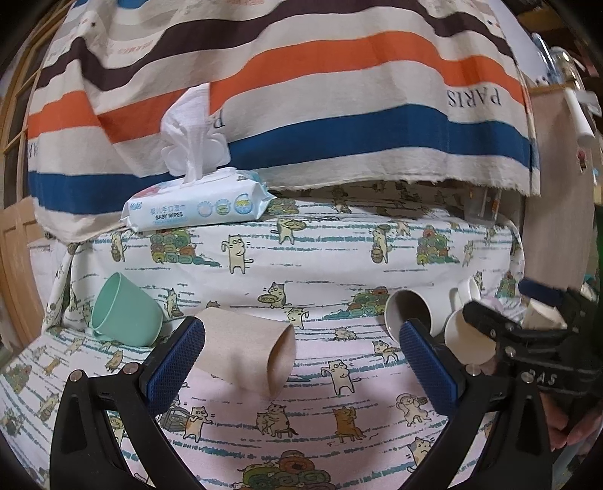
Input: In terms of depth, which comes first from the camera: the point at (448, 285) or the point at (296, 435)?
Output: point at (296, 435)
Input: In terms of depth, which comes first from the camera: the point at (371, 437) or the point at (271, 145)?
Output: point at (371, 437)
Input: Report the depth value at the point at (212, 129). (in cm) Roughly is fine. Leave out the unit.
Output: 32
